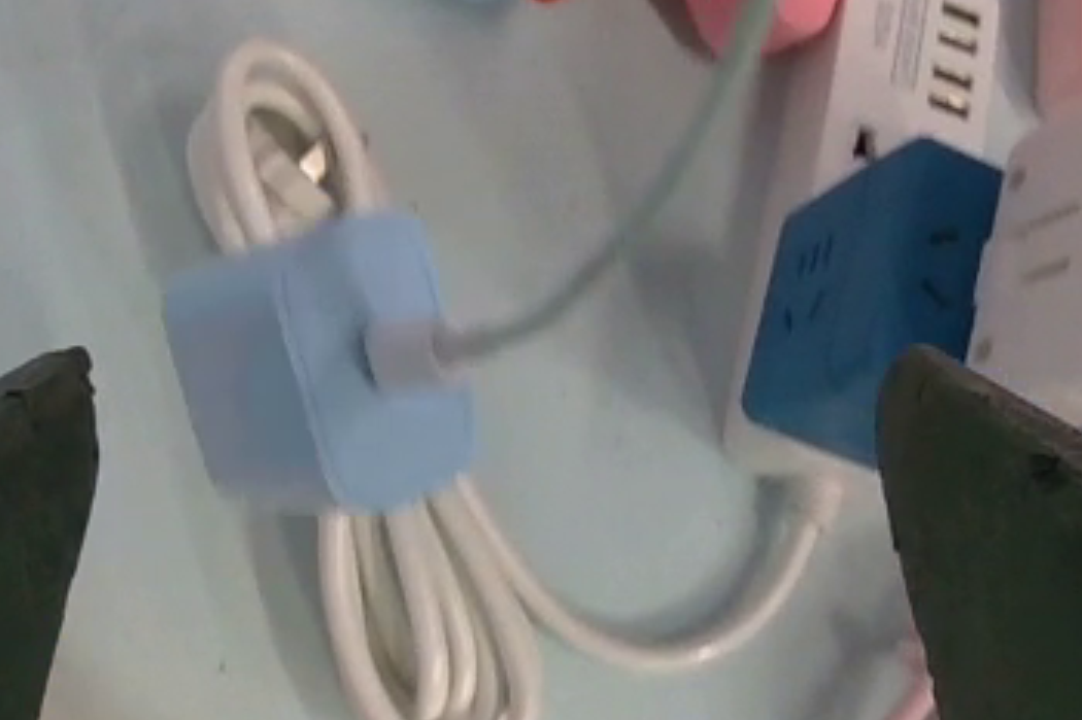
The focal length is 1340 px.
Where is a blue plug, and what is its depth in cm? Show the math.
Pixel: (876, 267)
Opposite edges: (835, 451), (909, 142)
Size in the image = √((909 - 835)² + (451 - 142)²) = 318 px
True size ≈ 7.2 cm
Depth = focal length · true size / size in the image = 1340 · 7.2 / 318 = 30.3 cm
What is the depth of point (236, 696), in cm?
30.7
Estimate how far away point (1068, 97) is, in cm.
40.8
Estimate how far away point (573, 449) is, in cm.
34.8
